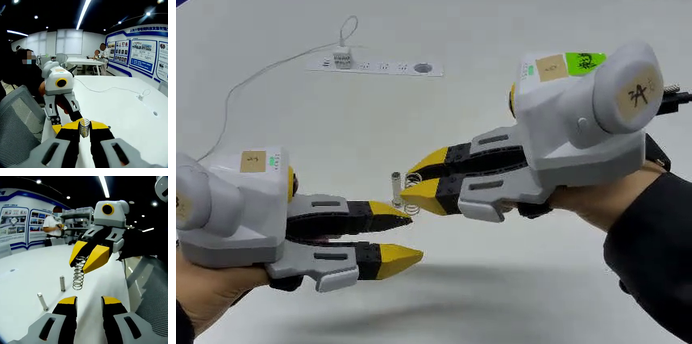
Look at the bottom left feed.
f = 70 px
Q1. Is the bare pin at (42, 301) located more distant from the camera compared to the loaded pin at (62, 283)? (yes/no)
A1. no

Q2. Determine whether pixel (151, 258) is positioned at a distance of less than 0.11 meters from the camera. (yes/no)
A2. no

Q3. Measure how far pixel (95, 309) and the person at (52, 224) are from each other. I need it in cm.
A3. Looks like 162.1 centimeters.

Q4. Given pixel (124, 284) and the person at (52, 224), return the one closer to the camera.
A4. Pixel (124, 284) is closest.

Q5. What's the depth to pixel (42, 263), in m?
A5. 0.449 meters, roughly.

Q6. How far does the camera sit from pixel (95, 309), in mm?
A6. About 168 millimeters.

